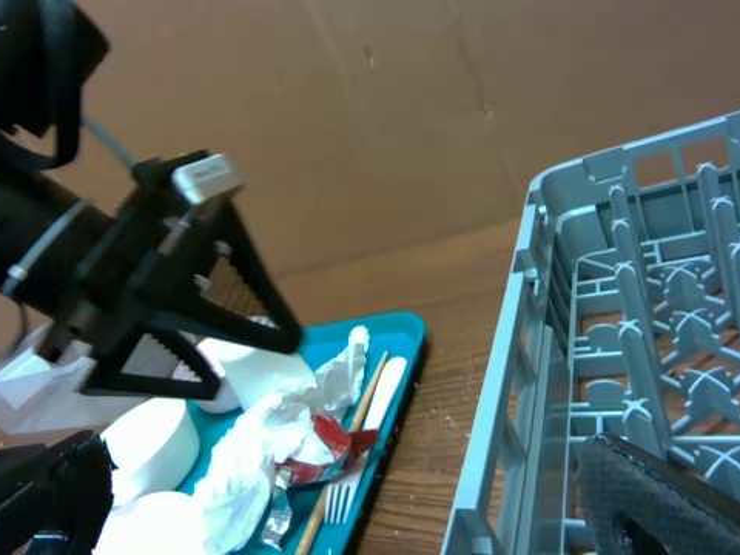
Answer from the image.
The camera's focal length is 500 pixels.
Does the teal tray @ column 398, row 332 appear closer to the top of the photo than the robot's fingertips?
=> yes
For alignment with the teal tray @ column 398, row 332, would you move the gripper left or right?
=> right
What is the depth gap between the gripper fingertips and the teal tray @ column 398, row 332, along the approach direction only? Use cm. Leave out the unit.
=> 35.1
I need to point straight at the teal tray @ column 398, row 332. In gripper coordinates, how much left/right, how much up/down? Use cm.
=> 5.1 right, then 18.3 down
